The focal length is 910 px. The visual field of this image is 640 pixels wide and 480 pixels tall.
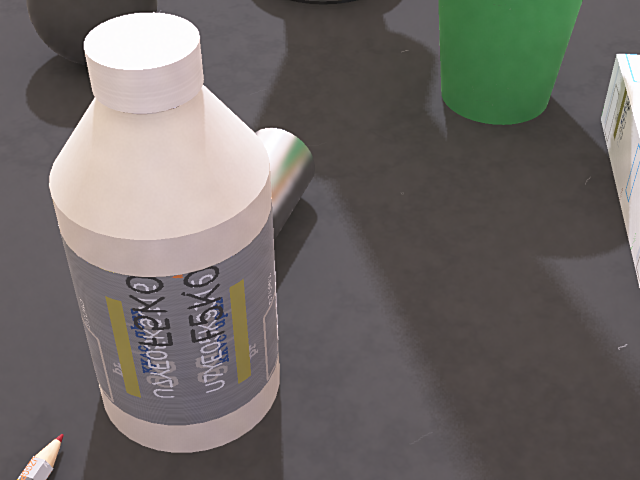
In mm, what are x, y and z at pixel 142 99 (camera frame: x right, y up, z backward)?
(-45, 36, -234)

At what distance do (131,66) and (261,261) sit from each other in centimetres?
7.3

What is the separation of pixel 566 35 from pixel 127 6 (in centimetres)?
21.4

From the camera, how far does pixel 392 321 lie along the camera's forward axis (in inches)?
13.82

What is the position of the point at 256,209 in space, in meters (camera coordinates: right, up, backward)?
(-0.018, 0.009, -0.259)

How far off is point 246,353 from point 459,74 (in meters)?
0.21

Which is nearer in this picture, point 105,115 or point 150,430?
point 105,115

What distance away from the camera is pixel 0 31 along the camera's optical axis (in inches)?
20.55

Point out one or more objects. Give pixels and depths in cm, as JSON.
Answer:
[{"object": "bottle", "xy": [169, 241], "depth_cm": 24.4}]

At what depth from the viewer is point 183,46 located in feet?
0.78

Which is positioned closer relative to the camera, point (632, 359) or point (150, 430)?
point (150, 430)

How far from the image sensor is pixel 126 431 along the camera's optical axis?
0.31 meters

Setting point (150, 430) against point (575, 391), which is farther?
point (575, 391)

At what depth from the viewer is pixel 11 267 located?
0.37m

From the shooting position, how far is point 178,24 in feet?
0.80

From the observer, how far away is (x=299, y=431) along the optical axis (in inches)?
12.30

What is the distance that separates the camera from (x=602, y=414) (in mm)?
318

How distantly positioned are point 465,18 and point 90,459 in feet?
0.83
